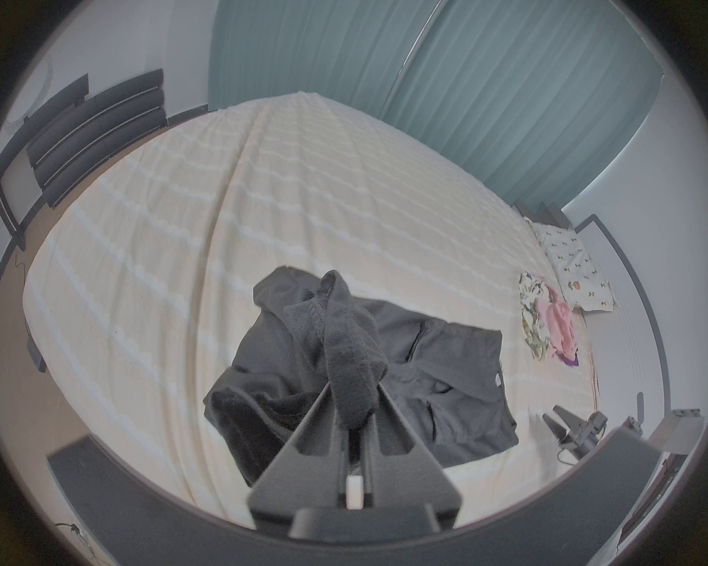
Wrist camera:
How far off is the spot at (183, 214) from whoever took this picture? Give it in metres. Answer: 0.22 m
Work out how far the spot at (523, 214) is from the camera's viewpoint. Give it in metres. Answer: 1.14 m
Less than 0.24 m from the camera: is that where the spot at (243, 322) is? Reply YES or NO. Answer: YES
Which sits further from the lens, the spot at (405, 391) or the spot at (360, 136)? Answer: the spot at (360, 136)
